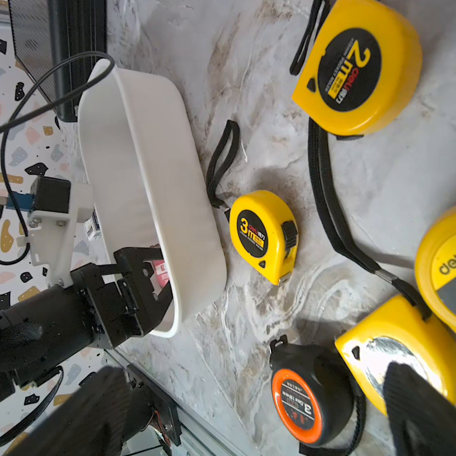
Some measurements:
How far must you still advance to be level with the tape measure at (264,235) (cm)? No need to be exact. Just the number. 12
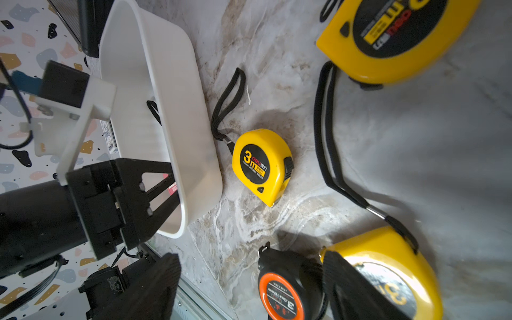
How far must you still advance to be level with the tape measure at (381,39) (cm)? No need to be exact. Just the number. 4
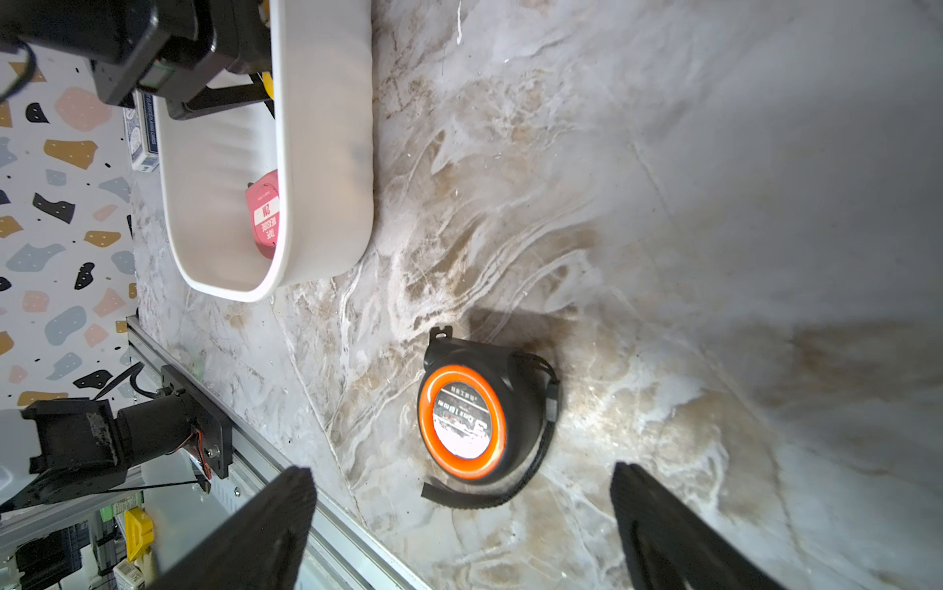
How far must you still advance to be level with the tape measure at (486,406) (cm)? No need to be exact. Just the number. 4
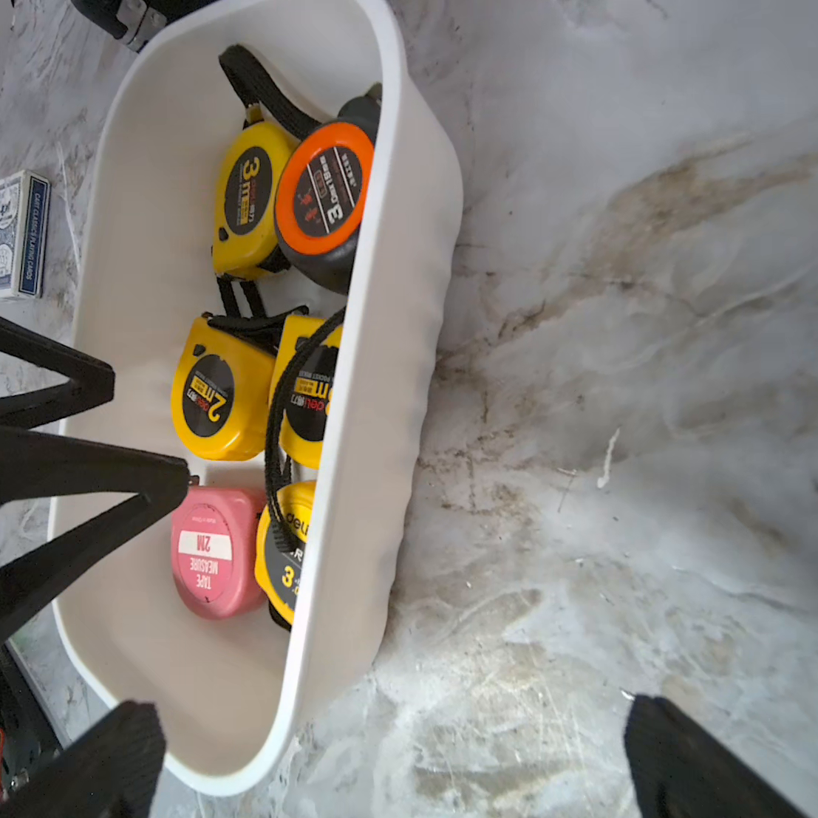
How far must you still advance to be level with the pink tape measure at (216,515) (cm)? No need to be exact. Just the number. 13
